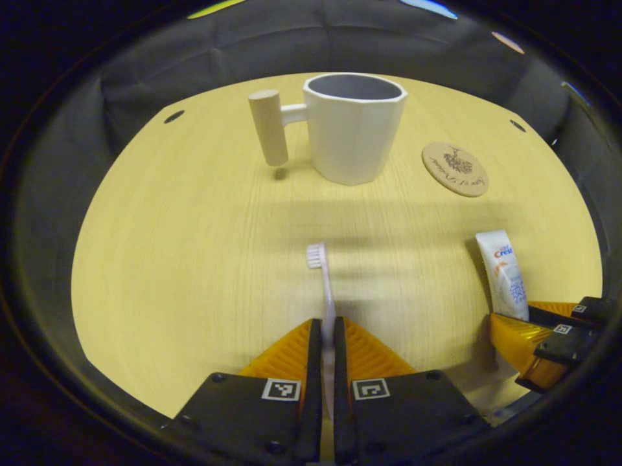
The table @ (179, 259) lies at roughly 18 cm from the camera.
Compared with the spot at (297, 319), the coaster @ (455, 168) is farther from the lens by 5 cm.
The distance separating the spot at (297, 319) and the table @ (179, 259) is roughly 14 cm.
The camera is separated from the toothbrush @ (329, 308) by 15 cm.
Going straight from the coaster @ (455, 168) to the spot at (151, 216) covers 39 cm.
